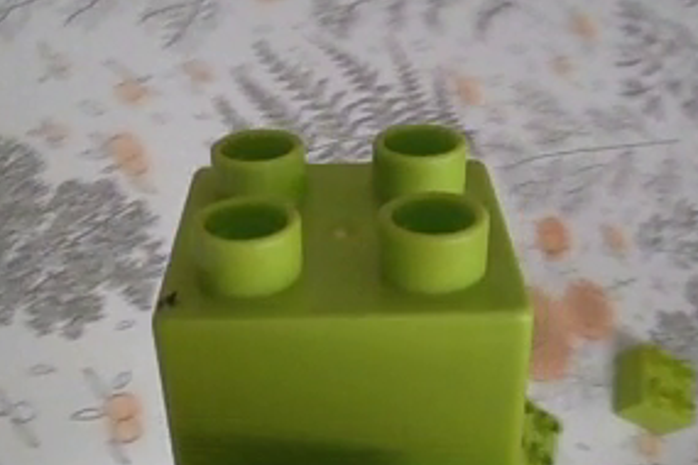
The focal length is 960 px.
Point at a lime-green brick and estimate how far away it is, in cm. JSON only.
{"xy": [657, 383], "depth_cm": 42.9}
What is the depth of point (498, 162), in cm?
45.1
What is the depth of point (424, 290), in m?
0.08
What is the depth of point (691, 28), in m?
0.59
